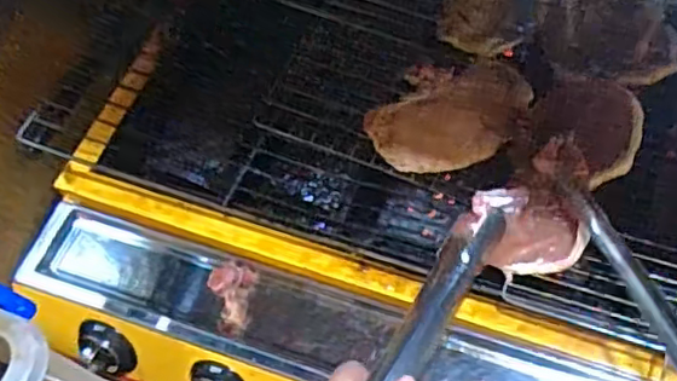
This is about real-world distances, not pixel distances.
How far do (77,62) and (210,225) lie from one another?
199 millimetres

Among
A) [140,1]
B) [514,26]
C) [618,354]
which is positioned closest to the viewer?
[618,354]

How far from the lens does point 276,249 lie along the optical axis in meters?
0.633

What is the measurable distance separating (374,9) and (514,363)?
0.348 meters

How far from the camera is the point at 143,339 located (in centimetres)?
68.9

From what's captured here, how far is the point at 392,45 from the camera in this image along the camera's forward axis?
683 mm

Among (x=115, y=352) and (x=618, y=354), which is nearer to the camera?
(x=618, y=354)

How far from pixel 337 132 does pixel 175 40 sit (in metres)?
0.184

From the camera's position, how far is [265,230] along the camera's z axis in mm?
643

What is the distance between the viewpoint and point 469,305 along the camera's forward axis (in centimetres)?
58.4

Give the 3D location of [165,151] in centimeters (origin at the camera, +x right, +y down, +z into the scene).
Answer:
(-15.9, -3.4, 72.5)

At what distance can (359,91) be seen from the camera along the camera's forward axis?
0.679m

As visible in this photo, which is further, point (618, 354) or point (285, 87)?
point (285, 87)

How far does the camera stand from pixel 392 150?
0.615 m

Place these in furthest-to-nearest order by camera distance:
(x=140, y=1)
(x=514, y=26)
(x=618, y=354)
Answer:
(x=140, y=1) > (x=514, y=26) > (x=618, y=354)

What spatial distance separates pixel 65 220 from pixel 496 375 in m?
0.422

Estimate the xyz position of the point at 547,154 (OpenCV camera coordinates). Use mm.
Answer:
(166, -29, 562)

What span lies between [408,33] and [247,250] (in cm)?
24.6

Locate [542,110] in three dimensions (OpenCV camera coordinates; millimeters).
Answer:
(177, -69, 616)

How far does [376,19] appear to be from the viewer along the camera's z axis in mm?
692

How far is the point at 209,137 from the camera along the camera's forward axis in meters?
0.714

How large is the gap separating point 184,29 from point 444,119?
0.896 ft
